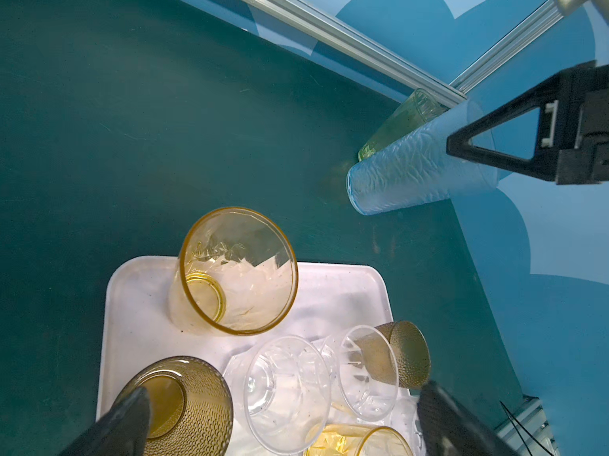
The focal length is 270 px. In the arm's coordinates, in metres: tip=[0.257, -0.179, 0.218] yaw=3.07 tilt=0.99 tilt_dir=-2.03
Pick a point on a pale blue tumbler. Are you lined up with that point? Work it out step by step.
Pale blue tumbler: at (446, 176)
Where the gripper would land if lowered vertically: (176, 380)
Offset right in the image ≈ 0.214 m
Offset up in the image ≈ 0.181 m
Image right, in the arm's axes = (cos(yaw), sin(yaw)) = (cos(3.07), sin(3.07)) = (-0.997, 0.072)
Image up, in the arm's axes = (-sin(yaw), cos(yaw)) = (-0.072, -0.997)
Move = offset right * image right + offset up * image up = 0.214 * (-0.997, 0.072) + 0.181 * (-0.072, -0.997) = (-0.226, -0.165) m
New position = tip + move = (0.257, -0.179) + (-0.226, -0.165) = (0.031, -0.344) m
Length of the move = sqrt((-0.226)^2 + (-0.165)^2) = 0.280 m
Lined up (within 0.02 m)? 0.280 >= 0.02, so no
